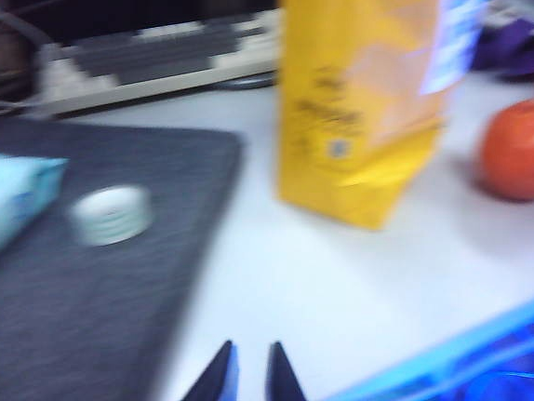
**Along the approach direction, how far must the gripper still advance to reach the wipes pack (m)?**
0.180 meters.

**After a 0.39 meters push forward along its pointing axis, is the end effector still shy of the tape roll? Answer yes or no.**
No.

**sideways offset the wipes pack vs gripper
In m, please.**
0.180 meters left.

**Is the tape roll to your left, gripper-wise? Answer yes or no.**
Yes.

